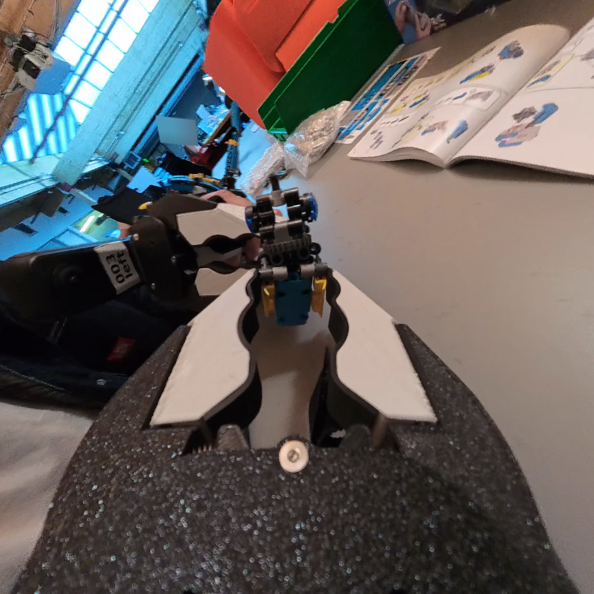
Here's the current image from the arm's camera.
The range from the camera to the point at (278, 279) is 14.1 cm.
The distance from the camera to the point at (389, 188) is 26.2 cm.
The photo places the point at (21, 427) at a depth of 25.7 cm.
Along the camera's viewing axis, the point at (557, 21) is 22.1 cm out.
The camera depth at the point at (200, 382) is 7.1 cm.
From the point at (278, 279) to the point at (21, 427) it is 33.1 cm.
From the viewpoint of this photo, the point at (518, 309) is 13.1 cm away.
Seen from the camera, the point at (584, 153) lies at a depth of 14.4 cm.
